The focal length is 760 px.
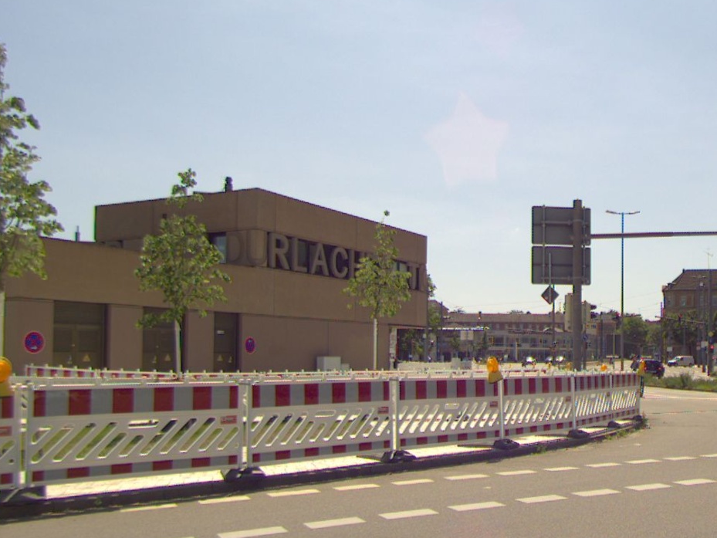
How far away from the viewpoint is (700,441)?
1123cm

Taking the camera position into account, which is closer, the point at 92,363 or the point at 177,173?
the point at 177,173

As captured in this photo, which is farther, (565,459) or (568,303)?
(568,303)

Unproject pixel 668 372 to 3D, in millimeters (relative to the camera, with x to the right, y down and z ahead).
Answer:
(17855, 5693, 41398)

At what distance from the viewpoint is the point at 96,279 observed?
977 inches

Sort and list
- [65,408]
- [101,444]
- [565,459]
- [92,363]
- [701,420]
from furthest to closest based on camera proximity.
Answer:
[92,363], [701,420], [101,444], [565,459], [65,408]

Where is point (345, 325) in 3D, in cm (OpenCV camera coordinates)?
(-51, 245, 3490)

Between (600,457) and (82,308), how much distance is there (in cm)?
1887

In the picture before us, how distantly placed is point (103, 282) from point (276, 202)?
28.0 feet

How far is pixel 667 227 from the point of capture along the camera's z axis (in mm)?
23287

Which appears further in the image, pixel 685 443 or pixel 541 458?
pixel 685 443

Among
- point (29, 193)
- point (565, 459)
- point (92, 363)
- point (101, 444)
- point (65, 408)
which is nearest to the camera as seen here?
point (65, 408)

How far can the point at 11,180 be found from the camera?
12.6 metres

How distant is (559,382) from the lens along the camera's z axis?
42.2 ft

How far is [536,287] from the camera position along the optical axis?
76.0 ft

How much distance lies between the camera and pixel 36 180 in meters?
12.5

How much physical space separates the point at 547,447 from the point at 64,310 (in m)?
17.2

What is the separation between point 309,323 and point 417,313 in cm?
894

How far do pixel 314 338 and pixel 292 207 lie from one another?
536 cm

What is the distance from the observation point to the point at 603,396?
47.8 ft

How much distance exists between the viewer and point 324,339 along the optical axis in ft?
111

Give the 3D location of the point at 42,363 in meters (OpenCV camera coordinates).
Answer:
(-8.30, 2.49, 22.23)

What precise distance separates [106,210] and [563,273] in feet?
68.0
